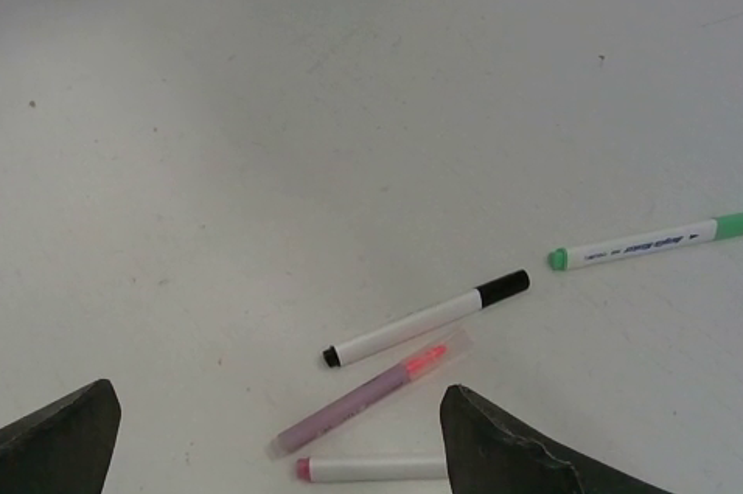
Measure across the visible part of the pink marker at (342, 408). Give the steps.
Physical span ≈ 12.3 cm
Opposite edges: (272, 450), (466, 336)
Span in the image = sqrt((466 - 272)^2 + (450 - 336)^2) = 225 px
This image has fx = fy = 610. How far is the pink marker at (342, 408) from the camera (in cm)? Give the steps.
Distance = focal length * physical span / span in the image = 610 * 12.3 / 225 = 33.3 cm
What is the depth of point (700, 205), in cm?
35.4
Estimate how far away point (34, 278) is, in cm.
38.8
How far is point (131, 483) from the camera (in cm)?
32.4
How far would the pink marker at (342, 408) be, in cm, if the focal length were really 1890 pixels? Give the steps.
Distance = focal length * physical span / span in the image = 1890 * 12.3 / 225 = 103.3 cm
